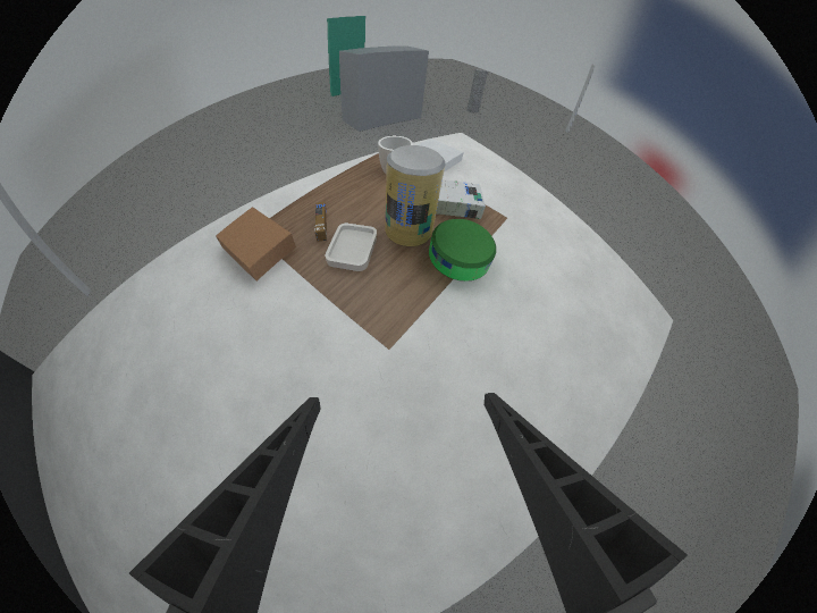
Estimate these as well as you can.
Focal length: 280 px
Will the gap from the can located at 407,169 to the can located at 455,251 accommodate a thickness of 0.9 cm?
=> No.
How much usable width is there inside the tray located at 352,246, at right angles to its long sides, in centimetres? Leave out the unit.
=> 4.8
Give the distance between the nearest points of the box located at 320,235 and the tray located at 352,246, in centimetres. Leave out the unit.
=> 1.2
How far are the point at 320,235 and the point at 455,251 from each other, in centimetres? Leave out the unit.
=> 18.0
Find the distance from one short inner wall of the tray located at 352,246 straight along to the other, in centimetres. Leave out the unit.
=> 6.2
